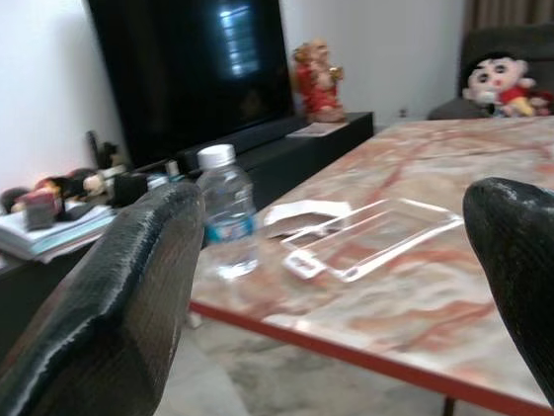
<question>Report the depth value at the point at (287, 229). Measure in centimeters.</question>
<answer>about 48.6 centimeters</answer>
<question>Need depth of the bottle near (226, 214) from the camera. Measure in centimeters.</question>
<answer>about 38.7 centimeters</answer>
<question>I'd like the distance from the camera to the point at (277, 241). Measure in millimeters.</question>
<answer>about 471 millimeters</answer>
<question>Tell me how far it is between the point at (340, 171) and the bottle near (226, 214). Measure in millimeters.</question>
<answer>about 379 millimeters</answer>
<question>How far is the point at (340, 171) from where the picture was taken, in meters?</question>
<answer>about 0.722 meters</answer>
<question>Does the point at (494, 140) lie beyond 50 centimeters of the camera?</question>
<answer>yes</answer>
